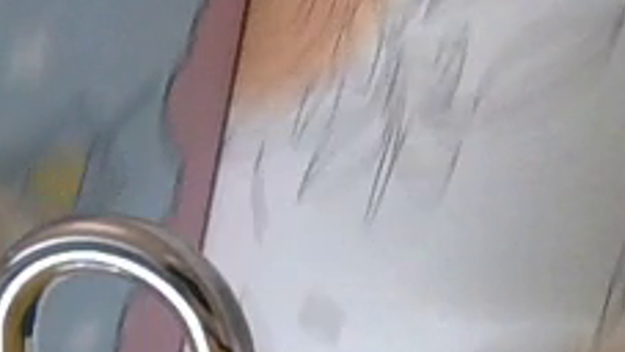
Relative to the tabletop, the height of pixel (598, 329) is 0.0 centimeters.
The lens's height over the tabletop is 11.0 centimeters.
